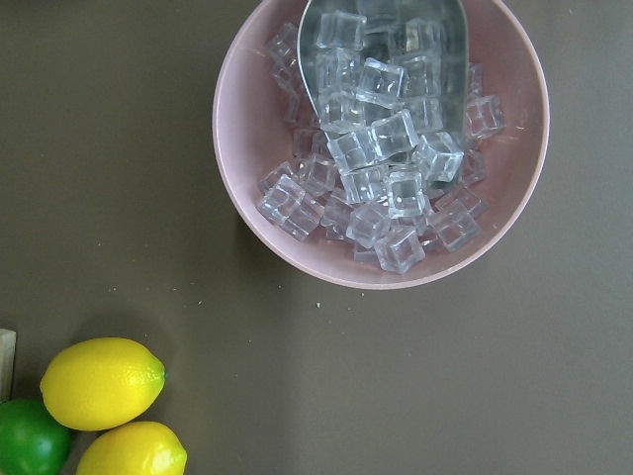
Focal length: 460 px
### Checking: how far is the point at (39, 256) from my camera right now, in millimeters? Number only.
390

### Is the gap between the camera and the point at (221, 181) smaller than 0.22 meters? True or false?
false

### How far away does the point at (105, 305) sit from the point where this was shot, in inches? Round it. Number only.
15

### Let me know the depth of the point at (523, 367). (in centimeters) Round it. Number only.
37

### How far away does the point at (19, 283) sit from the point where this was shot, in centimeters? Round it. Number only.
39

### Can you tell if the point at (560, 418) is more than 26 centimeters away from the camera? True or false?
true

